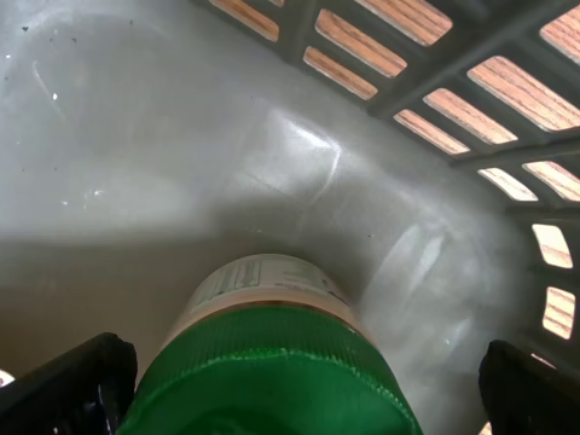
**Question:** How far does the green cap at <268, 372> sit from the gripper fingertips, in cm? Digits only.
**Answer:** 2.6

